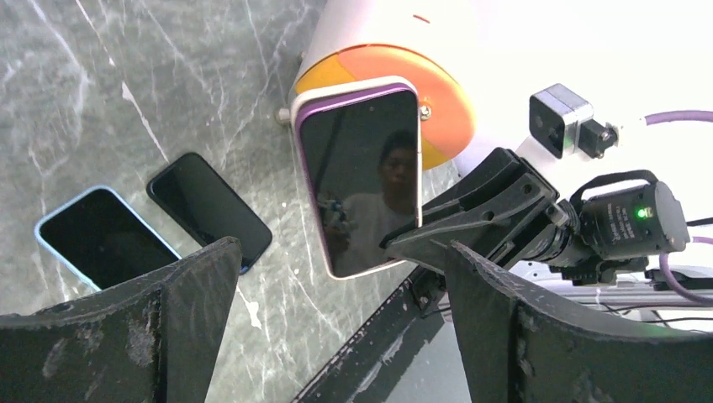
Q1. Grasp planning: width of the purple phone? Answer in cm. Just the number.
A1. 7.3

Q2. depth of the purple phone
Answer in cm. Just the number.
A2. 20.4

